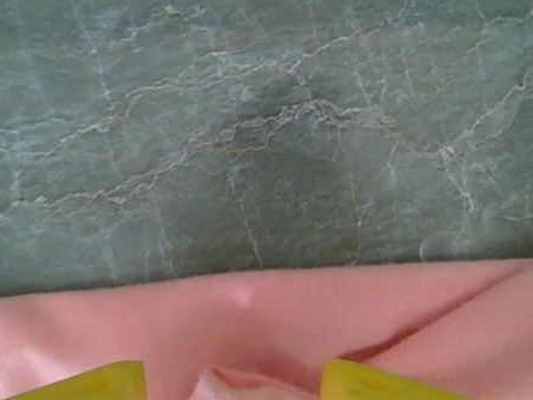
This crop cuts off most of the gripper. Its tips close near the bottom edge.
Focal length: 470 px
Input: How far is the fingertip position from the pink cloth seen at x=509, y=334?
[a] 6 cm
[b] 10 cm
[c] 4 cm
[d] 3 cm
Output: a
